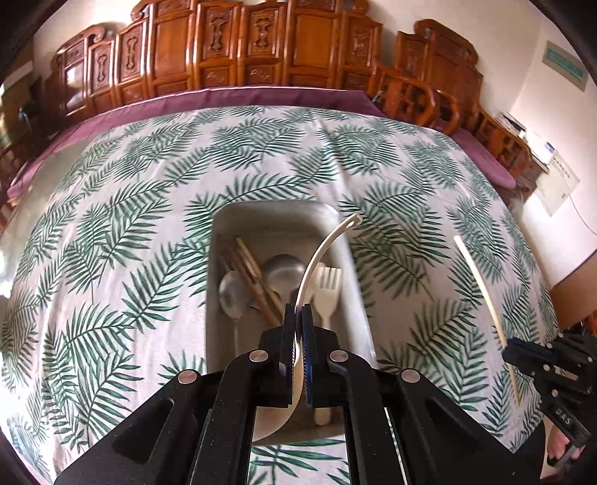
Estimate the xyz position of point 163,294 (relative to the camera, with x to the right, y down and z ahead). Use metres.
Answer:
(-0.143, 0.043, 0.212)

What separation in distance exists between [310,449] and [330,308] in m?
0.143

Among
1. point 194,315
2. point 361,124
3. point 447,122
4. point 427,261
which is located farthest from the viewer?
point 447,122

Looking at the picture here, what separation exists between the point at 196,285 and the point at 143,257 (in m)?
0.084

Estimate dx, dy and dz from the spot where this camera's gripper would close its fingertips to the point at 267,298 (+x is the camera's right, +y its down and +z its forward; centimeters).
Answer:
(-2.9, 0.8, 8.9)

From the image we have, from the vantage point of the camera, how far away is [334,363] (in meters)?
0.077

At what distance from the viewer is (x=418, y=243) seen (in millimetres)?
293

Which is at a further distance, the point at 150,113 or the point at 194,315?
the point at 150,113

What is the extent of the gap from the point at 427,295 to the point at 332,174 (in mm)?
229

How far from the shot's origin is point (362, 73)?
2.908ft

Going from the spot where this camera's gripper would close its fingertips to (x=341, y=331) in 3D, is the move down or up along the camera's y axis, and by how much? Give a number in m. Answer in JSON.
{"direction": "down", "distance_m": 0.040}

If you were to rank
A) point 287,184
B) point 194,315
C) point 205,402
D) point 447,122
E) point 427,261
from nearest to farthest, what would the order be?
point 205,402 → point 194,315 → point 427,261 → point 287,184 → point 447,122

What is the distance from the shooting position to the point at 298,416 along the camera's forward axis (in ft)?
0.541

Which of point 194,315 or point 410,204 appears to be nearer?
point 194,315

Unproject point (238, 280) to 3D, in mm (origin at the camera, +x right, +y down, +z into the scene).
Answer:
(-60, 27, 225)

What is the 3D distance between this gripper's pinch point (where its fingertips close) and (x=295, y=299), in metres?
0.091

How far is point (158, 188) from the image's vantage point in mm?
293

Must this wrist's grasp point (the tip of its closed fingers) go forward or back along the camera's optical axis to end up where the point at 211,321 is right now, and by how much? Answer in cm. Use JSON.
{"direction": "forward", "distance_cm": 3.6}

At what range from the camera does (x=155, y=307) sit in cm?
20.2

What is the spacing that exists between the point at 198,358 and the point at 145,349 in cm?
6.0

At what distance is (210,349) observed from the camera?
5.87 inches

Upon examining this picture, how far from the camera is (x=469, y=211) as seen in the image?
361 millimetres

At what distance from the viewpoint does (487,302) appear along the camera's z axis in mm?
252

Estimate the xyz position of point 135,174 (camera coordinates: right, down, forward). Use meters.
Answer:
(-0.283, -0.139, 0.308)

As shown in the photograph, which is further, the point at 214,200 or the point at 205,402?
the point at 214,200

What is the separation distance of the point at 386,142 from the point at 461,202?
0.695 ft
